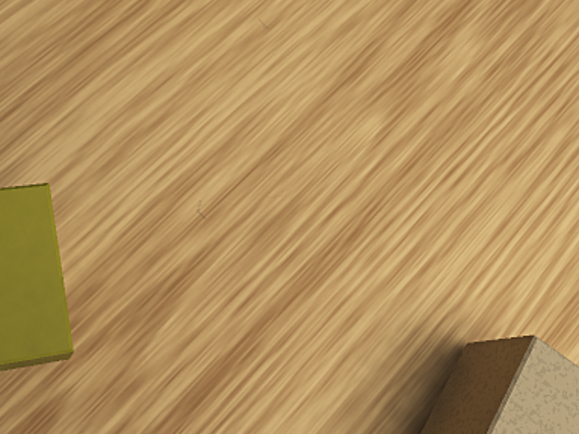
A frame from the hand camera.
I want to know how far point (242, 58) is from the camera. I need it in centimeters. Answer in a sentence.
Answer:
The depth is 22.9cm.
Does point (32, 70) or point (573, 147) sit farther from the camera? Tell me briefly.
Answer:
Probably point (573, 147).
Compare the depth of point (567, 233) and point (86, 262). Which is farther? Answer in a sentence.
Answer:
Point (567, 233) is further away.
